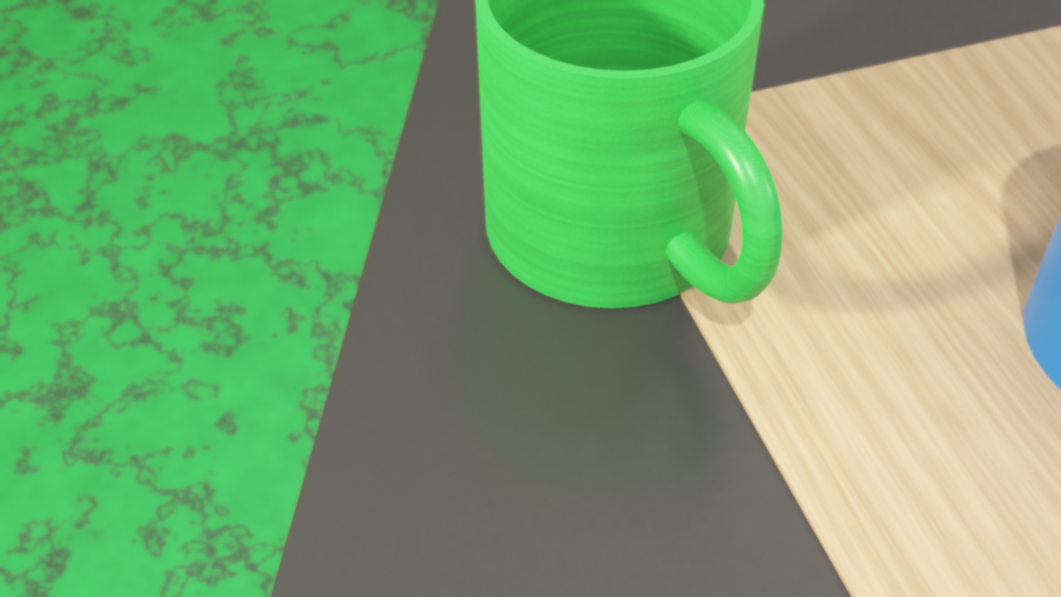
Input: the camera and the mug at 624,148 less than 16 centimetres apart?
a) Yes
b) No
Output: b
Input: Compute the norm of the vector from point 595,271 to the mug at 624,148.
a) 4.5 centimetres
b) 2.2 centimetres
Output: a
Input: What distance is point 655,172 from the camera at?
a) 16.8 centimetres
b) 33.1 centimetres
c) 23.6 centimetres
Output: b
